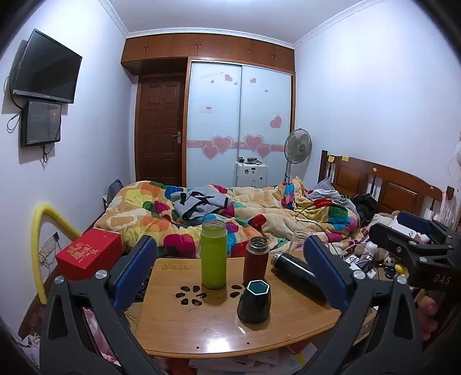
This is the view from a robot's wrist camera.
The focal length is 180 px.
the red box near (98, 249) distance from lens: 18 inches.
straight-line distance the green bottle near (213, 241) to the red box near (98, 249): 17 inches.
